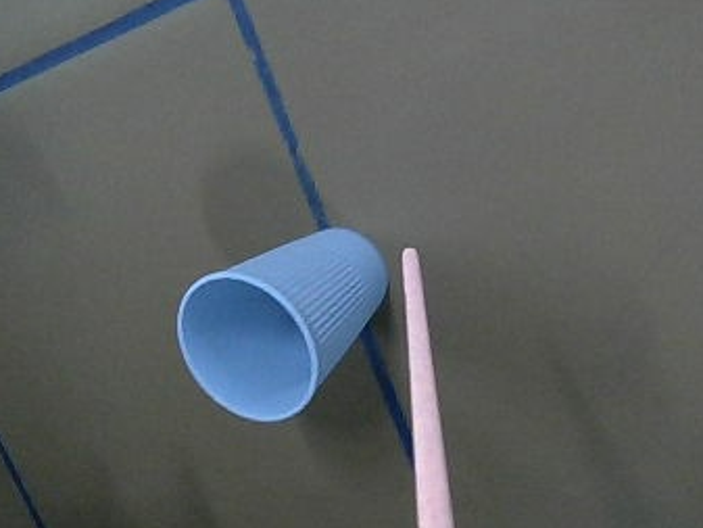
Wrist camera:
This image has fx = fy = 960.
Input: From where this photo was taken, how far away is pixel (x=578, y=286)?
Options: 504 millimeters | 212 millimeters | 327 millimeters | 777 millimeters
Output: 504 millimeters
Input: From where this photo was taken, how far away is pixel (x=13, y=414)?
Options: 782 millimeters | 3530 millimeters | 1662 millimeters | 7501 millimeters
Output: 782 millimeters
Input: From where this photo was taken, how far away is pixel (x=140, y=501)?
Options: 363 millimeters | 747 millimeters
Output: 747 millimeters
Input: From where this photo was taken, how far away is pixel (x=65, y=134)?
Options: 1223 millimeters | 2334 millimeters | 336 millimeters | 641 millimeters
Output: 641 millimeters
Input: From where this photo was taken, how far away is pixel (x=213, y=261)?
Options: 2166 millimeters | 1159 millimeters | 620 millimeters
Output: 620 millimeters
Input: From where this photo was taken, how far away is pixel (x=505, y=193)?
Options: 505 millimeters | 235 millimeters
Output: 505 millimeters
